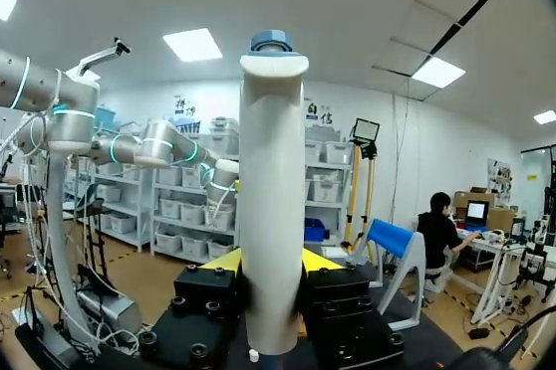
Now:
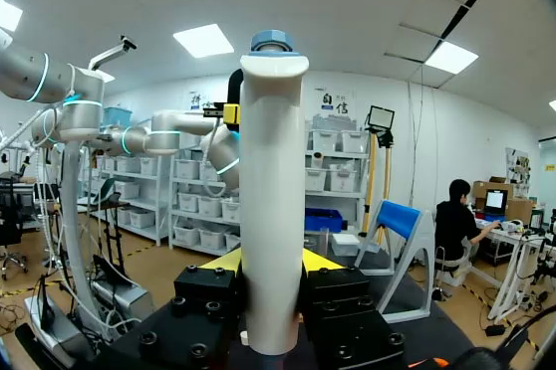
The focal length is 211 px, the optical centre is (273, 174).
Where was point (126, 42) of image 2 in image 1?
[119, 45]
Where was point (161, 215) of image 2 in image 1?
[143, 220]
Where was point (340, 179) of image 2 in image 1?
[323, 189]
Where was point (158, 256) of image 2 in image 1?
[141, 262]
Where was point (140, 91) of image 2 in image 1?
[125, 91]
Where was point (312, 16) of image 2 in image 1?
[304, 26]
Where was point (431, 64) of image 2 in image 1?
[418, 78]
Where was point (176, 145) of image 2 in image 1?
[167, 156]
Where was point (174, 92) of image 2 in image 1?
[161, 96]
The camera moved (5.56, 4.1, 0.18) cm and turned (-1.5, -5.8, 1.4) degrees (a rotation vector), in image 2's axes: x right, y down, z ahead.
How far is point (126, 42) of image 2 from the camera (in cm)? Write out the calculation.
In image 1: (119, 45)
Lens distortion: too large to triangulate
Depth ≈ 56.7 cm
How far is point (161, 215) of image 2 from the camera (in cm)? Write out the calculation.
In image 1: (143, 220)
Lens distortion: too large to triangulate
Depth ≈ 272.8 cm
